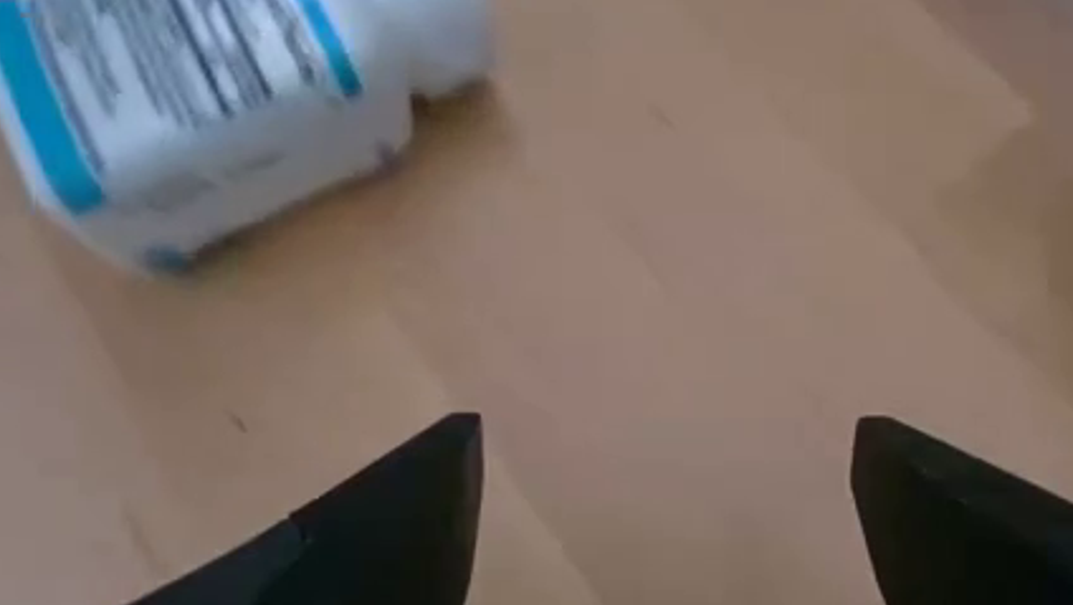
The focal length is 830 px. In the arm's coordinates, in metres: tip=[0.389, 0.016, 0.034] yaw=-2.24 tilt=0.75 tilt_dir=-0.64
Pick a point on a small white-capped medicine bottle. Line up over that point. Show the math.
Small white-capped medicine bottle: at (206, 64)
Spot straight below the gripper: (660, 501)
Gap right in the image ≈ -0.076 m
Gap up in the image ≈ 0.064 m
Image right, in the arm's axes = (cos(yaw), sin(yaw)) = (cos(-2.24), sin(-2.24)) = (-0.620, -0.784)
Image up, in the arm's axes = (-sin(yaw), cos(yaw)) = (0.784, -0.620)
Move = gap right × image right + gap up × image up = -0.076 × (-0.620, -0.784) + 0.064 × (0.784, -0.620) = (0.097, 0.020) m
Goal = tip + move = (0.389, 0.016) + (0.097, 0.020) = (0.486, 0.036) m
Length of the move = √(0.097² + 0.020²) = 0.099 m
Lined up before the move (within 0.02 m)? 0.099 ≥ 0.02, so no
